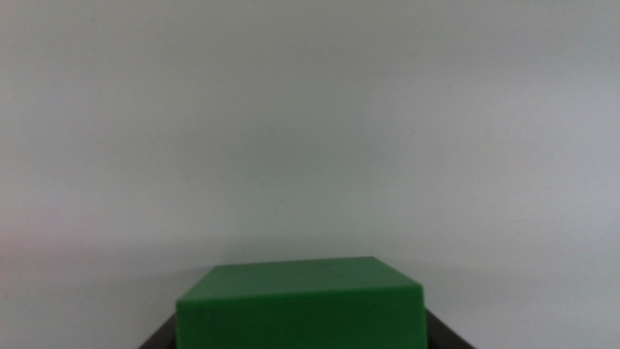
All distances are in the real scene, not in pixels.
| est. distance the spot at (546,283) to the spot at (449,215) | 4 centimeters |
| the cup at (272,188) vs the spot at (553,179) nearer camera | No cup in view |
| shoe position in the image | Not in view |
